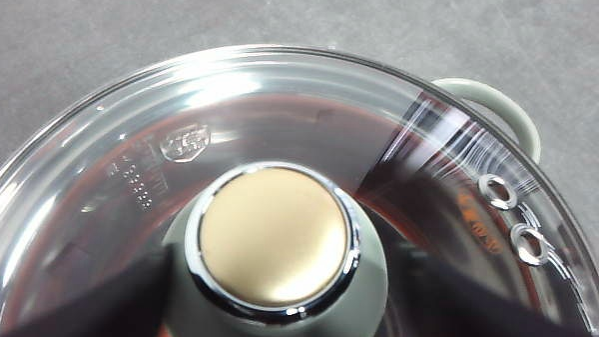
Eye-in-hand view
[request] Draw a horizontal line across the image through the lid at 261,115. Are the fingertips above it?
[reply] No.
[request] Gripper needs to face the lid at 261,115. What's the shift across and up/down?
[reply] Move 13 mm left and 16 mm up to align with the lid at 261,115.
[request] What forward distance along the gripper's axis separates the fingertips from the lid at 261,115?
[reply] 103 mm or so.
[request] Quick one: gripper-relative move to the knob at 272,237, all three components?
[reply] The fingertips need to go 4 mm left, 10 mm up and 6 mm back.
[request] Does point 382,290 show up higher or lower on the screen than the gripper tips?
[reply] Point 382,290 is lower in the shot.
